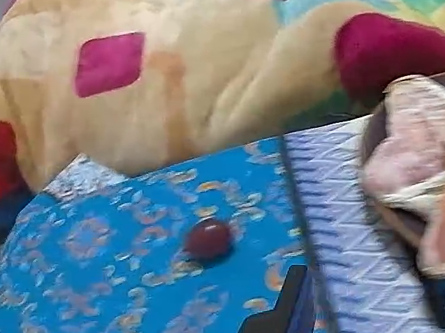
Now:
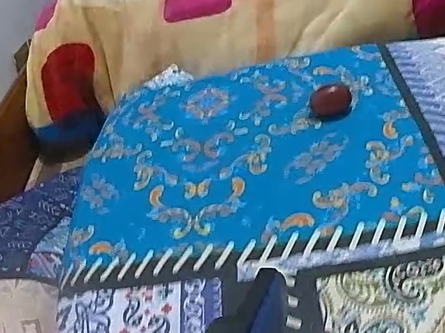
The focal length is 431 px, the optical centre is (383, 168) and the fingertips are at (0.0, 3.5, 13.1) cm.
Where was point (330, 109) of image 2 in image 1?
[207, 253]
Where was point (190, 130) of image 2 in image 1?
[70, 277]
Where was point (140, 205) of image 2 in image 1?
out of view
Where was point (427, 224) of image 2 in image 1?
out of view
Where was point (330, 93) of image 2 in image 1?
[206, 233]
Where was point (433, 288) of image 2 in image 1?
out of view
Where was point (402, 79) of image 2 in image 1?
[297, 195]
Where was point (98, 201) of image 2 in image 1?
out of view
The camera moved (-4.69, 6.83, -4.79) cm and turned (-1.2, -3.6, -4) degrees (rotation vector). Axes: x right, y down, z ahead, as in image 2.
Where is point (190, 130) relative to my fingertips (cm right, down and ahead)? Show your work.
In image 1: (70, 277)
Lens distortion: too large to triangulate
Estimated depth ~ 24.7 cm
Right of the camera ~ -12.0 cm
Down from the camera ~ -2.3 cm
From the fingertips = (right, down, depth) - fingertips = (-12.0, -2.3, 24.7) - (0.0, 3.5, 13.1) = (-12.0, -5.8, 11.6) cm
Between the fingers? no
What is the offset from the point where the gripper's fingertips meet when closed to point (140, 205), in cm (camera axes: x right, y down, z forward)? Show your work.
In image 1: out of view, so can't triangulate
Estimated depth ~ 20.0 cm
Right of the camera ~ -12.8 cm
Down from the camera ~ 1.9 cm
From the fingertips = (right, down, depth) - fingertips = (-12.8, 1.9, 20.0) - (0.0, 3.5, 13.1) = (-12.8, -1.6, 6.9) cm
Between the fingers? no
